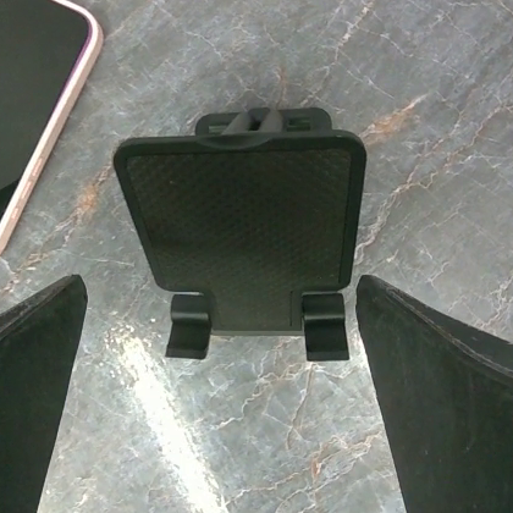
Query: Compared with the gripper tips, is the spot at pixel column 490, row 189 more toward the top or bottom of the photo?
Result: Top.
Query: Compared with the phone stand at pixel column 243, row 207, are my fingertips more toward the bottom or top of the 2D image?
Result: Bottom.
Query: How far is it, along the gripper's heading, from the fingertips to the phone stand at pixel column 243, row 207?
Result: 0.5 inches.
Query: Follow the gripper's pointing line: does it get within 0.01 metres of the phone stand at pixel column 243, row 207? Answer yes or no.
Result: No.
